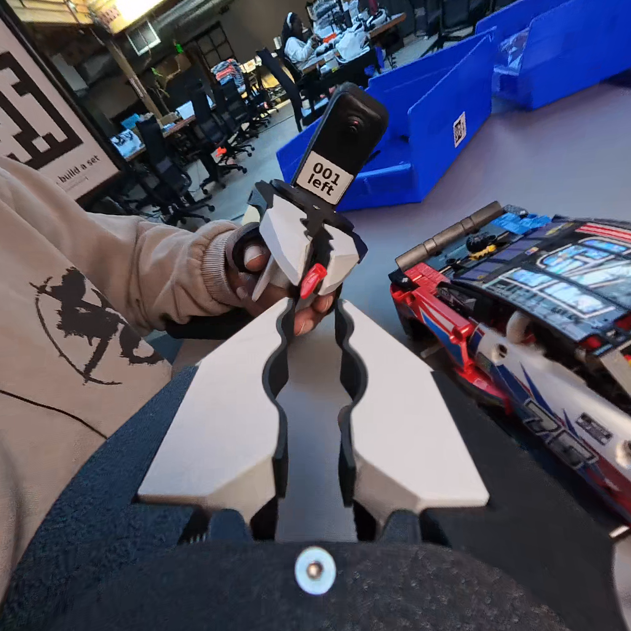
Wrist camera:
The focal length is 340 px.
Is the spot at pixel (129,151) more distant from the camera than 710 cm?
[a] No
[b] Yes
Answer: a
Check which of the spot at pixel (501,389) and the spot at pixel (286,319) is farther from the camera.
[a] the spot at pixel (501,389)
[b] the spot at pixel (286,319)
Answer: a
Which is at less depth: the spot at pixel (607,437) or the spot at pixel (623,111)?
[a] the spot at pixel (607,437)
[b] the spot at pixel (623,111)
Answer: a
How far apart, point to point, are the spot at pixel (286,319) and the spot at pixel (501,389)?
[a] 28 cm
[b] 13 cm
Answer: b
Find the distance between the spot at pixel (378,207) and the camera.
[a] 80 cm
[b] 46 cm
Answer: b
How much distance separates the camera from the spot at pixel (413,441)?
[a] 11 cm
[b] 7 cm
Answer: b
